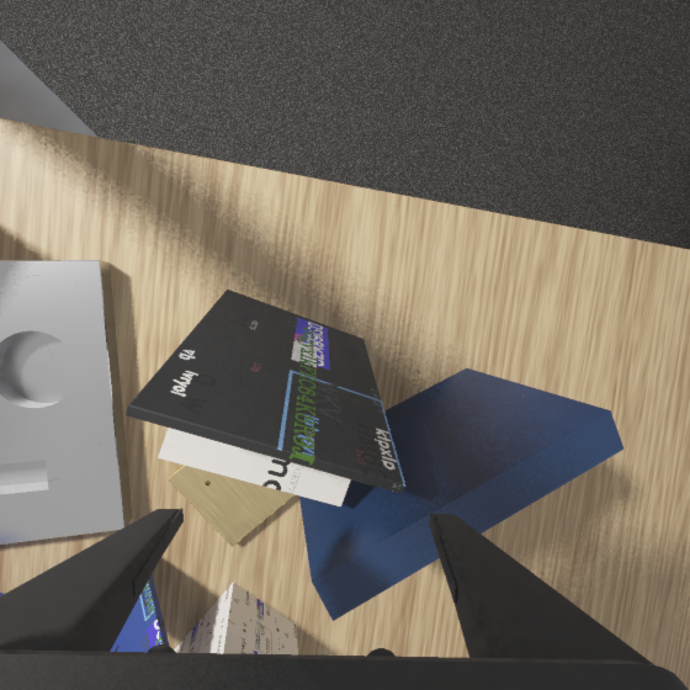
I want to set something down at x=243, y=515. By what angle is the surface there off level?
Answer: 0°
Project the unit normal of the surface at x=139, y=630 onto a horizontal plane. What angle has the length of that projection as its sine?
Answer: 56°
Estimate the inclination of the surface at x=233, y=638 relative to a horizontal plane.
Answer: 90°
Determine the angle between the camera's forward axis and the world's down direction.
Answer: 12°
